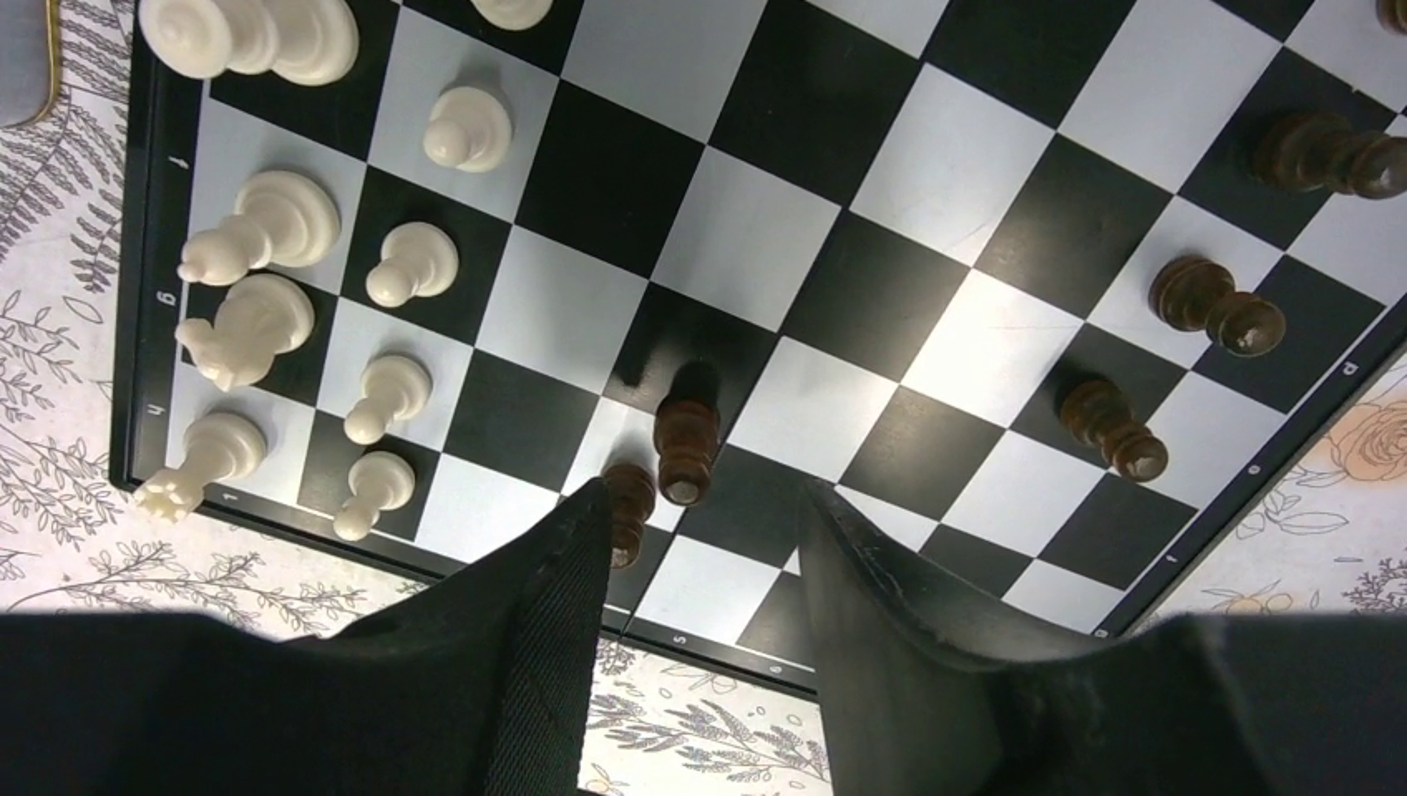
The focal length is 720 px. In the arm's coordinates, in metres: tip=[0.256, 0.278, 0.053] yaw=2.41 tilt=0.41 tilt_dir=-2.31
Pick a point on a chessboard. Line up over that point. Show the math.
Chessboard: at (861, 199)
Going straight down, the gripper lands at: (706, 470)
Gap right in the image: about 0.034 m
Gap up in the image: about 0.053 m
Image right, in the arm's axes = (cos(yaw), sin(yaw)) = (cos(2.41), sin(2.41)) = (-0.744, 0.668)
Image up, in the arm's axes = (-sin(yaw), cos(yaw)) = (-0.668, -0.744)
Move = gap right * image right + gap up * image up = 0.034 * (-0.744, 0.668) + 0.053 * (-0.668, -0.744) = (-0.061, -0.017) m
Target = tip + move = (0.256, 0.278) + (-0.061, -0.017) = (0.195, 0.261) m
Distance to move = sqrt((-0.061)^2 + (-0.017)^2) = 0.063 m
Lined up already (within 0.02 m)? 0.063 >= 0.02, so no
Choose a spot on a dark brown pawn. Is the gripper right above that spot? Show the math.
Dark brown pawn: at (1198, 302)
Going straight down, the gripper lands at: (706, 470)
Gap right in the image: about 0.104 m
Gap up in the image: about 0.034 m
Image right, in the arm's axes = (cos(yaw), sin(yaw)) = (cos(2.41), sin(2.41)) = (-0.744, 0.668)
Image up, in the arm's axes = (-sin(yaw), cos(yaw)) = (-0.668, -0.744)
Move = gap right * image right + gap up * image up = 0.104 * (-0.744, 0.668) + 0.034 * (-0.668, -0.744) = (-0.100, 0.044) m
Target = tip + move = (0.256, 0.278) + (-0.100, 0.044) = (0.156, 0.322) m
Distance to move = sqrt((-0.100)^2 + 0.044^2) = 0.109 m
Lined up (within 0.02 m)? 0.109 >= 0.02, so no
